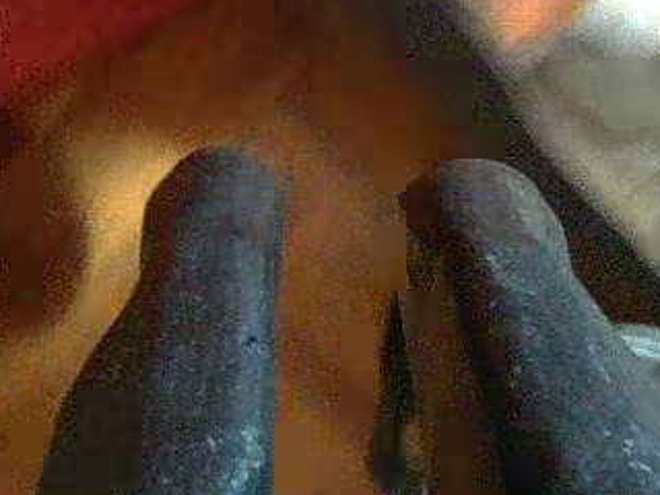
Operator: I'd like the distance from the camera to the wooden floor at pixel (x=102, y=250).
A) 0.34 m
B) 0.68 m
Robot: B) 0.68 m
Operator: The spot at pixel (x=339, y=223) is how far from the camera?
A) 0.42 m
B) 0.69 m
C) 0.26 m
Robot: B) 0.69 m
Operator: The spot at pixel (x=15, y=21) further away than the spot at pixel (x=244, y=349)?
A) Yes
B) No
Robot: A) Yes
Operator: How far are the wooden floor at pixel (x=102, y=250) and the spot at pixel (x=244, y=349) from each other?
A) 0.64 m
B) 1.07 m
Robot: A) 0.64 m
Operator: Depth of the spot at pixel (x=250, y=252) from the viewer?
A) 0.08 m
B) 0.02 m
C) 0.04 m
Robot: A) 0.08 m
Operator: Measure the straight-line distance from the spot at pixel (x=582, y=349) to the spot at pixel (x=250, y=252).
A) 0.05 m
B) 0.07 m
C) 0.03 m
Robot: C) 0.03 m
